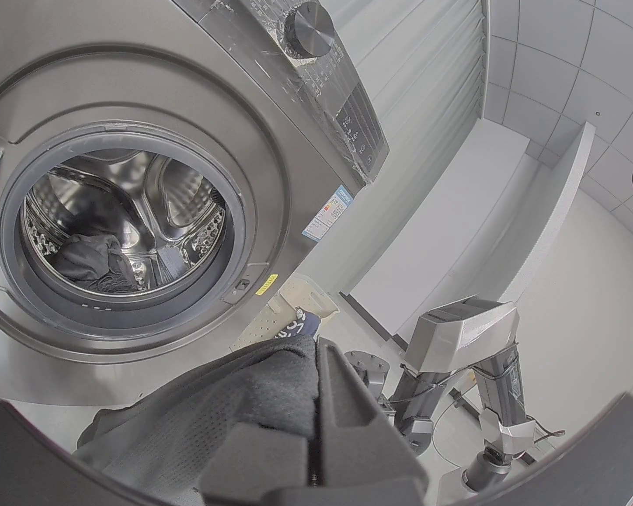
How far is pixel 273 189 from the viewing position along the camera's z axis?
30.1 cm

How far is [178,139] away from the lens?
0.587 ft

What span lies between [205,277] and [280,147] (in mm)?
254

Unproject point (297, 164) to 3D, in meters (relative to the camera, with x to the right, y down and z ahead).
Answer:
(-0.026, -0.117, 0.285)

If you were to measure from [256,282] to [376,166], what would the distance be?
1.015 ft

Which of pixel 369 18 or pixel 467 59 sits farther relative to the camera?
pixel 467 59

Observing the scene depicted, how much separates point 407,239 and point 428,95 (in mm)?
1519

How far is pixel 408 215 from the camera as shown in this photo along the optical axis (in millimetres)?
2356

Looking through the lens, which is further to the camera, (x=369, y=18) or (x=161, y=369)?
(x=369, y=18)

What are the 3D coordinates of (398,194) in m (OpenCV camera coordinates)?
(0.715, -0.497, 1.862)

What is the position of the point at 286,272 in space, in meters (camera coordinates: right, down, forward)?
(-0.059, 0.039, 0.445)

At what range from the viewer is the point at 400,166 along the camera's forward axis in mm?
1583

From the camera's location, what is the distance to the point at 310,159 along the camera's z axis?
11.50 inches

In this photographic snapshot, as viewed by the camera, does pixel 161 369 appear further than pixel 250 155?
Yes

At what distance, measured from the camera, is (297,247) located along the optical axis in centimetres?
41.4

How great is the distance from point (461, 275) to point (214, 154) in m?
2.605

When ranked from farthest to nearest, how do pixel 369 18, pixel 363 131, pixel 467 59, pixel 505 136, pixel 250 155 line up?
pixel 505 136, pixel 467 59, pixel 369 18, pixel 363 131, pixel 250 155

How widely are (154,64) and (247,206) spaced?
0.198 metres

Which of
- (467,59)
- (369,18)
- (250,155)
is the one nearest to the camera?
(250,155)

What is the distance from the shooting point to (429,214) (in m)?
2.338

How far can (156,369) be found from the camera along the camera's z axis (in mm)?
385

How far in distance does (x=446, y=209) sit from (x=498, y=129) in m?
1.292

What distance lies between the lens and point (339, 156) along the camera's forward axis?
1.062 feet
